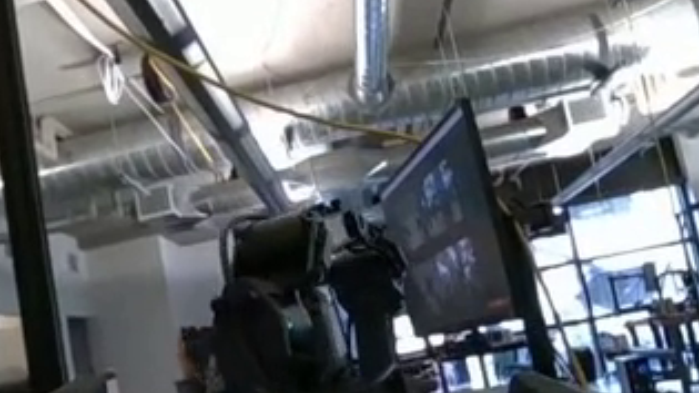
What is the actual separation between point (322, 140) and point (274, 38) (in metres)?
1.265

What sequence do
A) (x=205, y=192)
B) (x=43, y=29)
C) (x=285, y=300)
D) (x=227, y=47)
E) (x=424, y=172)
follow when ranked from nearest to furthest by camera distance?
(x=285, y=300), (x=424, y=172), (x=43, y=29), (x=227, y=47), (x=205, y=192)

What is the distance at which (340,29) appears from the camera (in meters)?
4.296

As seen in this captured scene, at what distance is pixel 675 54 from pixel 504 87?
997 millimetres

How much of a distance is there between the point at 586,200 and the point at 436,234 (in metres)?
4.866

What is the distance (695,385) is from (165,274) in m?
3.932

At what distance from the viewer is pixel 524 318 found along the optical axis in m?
1.116

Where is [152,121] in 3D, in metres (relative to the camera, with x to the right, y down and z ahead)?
(-1.329, -0.504, 4.769)

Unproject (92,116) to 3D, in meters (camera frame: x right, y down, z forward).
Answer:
(-1.732, -0.540, 4.731)

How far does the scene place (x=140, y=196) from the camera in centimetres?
541.2

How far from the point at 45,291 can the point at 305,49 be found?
3.779m

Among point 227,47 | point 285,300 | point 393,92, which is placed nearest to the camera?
point 285,300

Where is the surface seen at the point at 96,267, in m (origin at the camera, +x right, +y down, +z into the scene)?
(-2.059, 0.569, 5.621)

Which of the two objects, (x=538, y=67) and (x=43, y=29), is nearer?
(x=43, y=29)

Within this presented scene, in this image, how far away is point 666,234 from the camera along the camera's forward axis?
18.929 feet

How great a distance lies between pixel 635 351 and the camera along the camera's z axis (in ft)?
17.761

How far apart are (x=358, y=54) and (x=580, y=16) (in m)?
1.486

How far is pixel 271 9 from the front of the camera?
389.6 cm

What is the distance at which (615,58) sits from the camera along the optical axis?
4795 mm

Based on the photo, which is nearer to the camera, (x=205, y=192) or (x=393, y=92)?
(x=393, y=92)

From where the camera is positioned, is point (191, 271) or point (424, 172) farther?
point (191, 271)

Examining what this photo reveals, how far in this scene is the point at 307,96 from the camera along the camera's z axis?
4778 mm

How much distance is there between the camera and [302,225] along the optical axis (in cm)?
59.4
